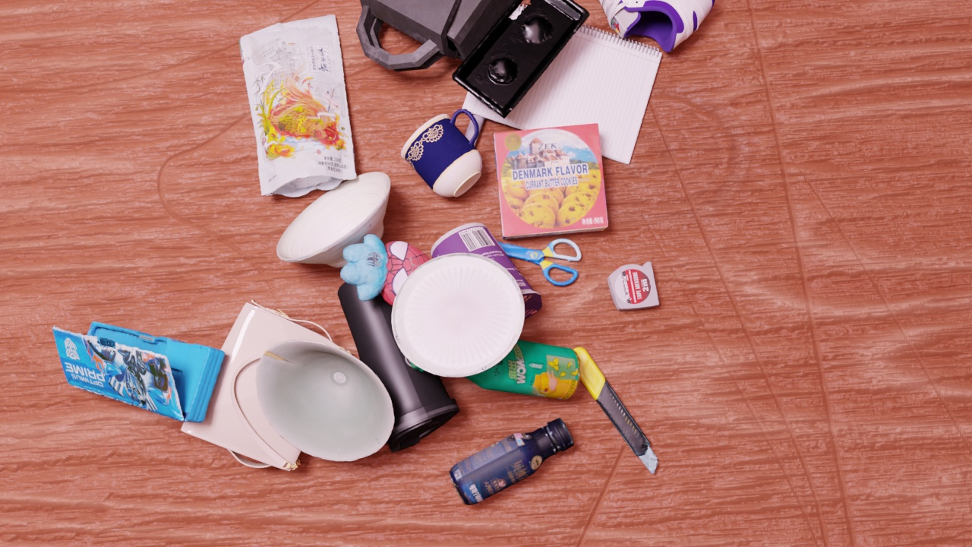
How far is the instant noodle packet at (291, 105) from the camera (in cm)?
98.6
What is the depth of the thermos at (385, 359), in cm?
89.4
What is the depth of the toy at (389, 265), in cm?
86.5
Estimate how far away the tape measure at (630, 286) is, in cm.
93.6
